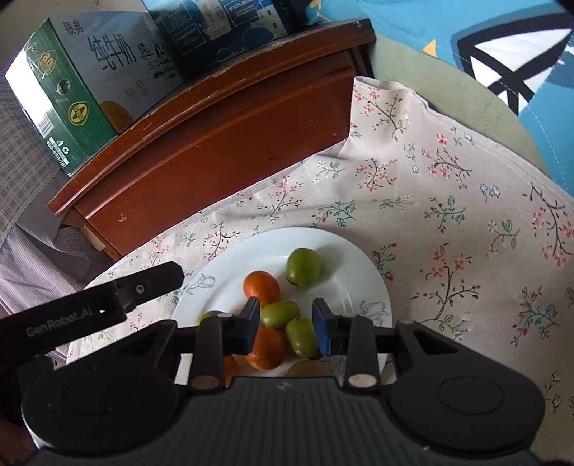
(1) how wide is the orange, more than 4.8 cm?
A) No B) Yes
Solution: A) No
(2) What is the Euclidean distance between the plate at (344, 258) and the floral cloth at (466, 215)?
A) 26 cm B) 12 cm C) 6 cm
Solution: B) 12 cm
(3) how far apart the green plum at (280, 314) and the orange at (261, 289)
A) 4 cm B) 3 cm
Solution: B) 3 cm
